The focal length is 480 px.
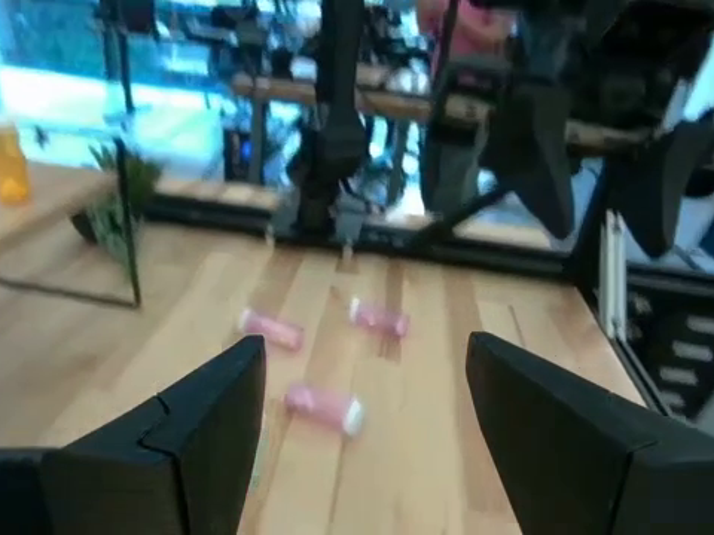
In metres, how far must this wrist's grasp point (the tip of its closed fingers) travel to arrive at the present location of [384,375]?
0.354

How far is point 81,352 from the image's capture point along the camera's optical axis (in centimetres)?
41.8

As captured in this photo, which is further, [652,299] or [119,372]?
[652,299]

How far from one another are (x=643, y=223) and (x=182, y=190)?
671 mm

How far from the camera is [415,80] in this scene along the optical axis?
2.137 meters

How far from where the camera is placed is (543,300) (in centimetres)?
61.9

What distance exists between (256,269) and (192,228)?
0.147 m

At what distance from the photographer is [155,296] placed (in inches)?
20.15

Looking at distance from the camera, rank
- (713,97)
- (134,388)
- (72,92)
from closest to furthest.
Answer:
1. (134,388)
2. (713,97)
3. (72,92)

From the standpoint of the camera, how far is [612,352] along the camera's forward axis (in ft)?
1.757

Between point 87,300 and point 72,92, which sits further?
point 72,92

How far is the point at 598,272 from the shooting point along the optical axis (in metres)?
0.632

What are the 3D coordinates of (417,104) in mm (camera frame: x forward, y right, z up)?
(1807, 219, 603)

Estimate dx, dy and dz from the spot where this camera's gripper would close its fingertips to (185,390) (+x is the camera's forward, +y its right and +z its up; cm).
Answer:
(-3.5, -2.9, 0.1)

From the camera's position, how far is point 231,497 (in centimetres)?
7.9

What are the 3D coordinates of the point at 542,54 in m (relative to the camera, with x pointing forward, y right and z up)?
(0.295, 0.109, 0.127)

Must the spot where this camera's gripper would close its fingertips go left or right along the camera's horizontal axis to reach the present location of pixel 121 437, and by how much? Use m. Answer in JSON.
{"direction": "left", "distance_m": 0.032}

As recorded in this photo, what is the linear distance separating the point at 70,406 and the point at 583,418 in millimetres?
404

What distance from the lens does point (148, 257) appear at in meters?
0.584

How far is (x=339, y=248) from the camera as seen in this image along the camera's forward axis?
65.5cm

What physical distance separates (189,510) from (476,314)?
0.532 meters

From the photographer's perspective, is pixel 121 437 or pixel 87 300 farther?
pixel 87 300

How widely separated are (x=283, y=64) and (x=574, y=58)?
196.6 centimetres

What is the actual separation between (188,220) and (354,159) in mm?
252

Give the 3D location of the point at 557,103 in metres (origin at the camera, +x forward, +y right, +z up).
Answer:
(0.254, 0.102, 0.084)

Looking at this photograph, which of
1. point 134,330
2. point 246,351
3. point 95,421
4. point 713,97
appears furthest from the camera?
point 713,97

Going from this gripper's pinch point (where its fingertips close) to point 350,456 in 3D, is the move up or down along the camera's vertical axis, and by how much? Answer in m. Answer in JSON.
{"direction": "down", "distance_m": 0.124}
